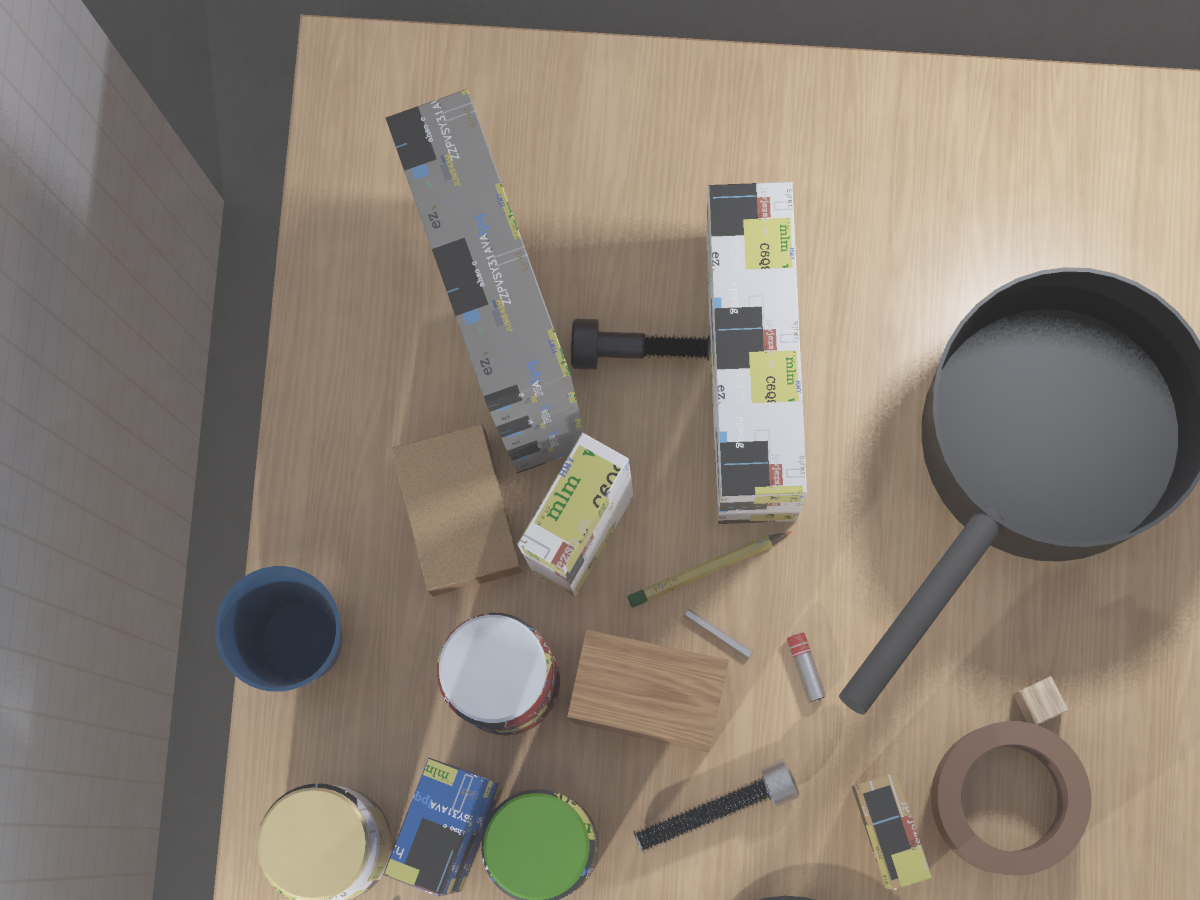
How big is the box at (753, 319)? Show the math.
Actual size: about 24.7 cm
Endpoints: (748, 183), (762, 521)
Apparent size = sqrt((762 - 748)^2 + (521 - 183)^2) = 338 px
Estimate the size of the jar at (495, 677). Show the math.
Actual size: about 7.8 cm
Endpoints: (458, 715), (538, 634)
Apparent size = sqrt((538 - 458)^2 + (715 - 634)^2) = 114 px
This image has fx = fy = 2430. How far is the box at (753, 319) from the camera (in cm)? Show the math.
Distance from the camera = focal length * actual size / apparent size = 2430 * 24.7 / 338 = 177.6 cm
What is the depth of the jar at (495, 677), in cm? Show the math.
Distance from the camera = focal length * actual size / apparent size = 2430 * 7.8 / 114 = 166.3 cm
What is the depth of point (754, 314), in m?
1.689
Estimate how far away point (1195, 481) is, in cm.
169.4
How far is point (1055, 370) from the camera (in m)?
1.823
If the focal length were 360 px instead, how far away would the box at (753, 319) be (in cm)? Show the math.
Distance from the camera = focal length * actual size / apparent size = 360 * 24.7 / 338 = 26.3 cm
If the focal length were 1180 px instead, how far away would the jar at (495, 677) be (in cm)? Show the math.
Distance from the camera = focal length * actual size / apparent size = 1180 * 7.8 / 114 = 80.7 cm
